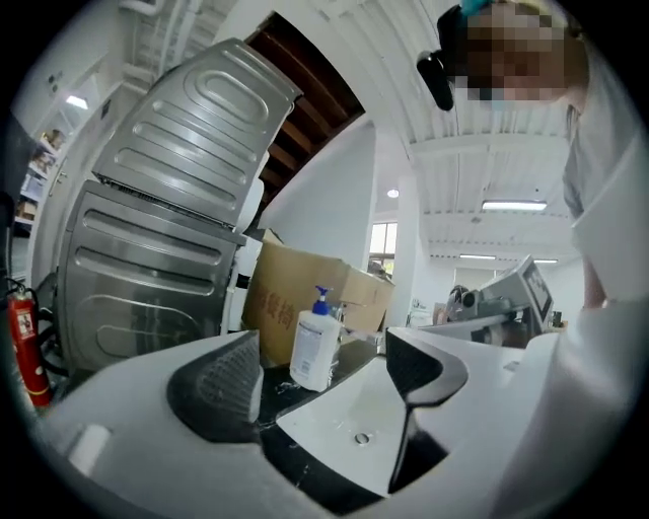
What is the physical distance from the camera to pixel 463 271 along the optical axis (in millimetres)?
4485

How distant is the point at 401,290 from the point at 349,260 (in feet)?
3.106

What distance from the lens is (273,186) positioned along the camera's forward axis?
1782mm

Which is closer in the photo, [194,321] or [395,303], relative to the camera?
[194,321]

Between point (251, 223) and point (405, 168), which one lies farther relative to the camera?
point (251, 223)

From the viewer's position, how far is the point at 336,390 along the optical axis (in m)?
0.270

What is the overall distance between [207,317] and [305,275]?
1.142ft

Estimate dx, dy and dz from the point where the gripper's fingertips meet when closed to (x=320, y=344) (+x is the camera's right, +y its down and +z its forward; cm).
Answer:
(-1.1, 10.3, 14.4)

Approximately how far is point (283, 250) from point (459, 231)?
4651 millimetres

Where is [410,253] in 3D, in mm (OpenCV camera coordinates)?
(1030, -41, 1661)

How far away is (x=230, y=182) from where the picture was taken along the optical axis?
427mm

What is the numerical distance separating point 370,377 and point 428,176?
9.189ft

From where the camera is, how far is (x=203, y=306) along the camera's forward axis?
384 millimetres

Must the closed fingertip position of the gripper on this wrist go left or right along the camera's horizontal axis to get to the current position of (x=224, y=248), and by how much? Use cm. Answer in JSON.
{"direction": "left", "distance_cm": 31.7}

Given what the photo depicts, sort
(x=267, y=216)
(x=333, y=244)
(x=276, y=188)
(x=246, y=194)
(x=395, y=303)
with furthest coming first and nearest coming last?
1. (x=267, y=216)
2. (x=276, y=188)
3. (x=395, y=303)
4. (x=333, y=244)
5. (x=246, y=194)

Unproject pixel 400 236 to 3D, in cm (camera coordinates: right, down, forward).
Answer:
(96.4, -26.0, 178.4)

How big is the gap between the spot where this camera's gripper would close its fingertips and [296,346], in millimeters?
217

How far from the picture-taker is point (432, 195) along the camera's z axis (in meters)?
2.396

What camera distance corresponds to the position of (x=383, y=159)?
5.559 ft

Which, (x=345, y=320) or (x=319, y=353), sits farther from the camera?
(x=345, y=320)

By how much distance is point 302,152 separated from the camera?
5.053 feet

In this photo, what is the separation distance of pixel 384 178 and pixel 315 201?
50.25 inches

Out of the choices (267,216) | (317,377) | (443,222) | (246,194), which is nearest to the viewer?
(317,377)

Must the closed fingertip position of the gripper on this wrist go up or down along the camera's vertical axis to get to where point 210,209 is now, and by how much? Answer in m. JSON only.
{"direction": "up", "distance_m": 0.198}

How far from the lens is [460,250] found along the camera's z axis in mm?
3967

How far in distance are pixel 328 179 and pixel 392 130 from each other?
0.902 metres

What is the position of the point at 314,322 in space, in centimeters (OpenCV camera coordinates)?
(-1.4, 12.0, 26.8)
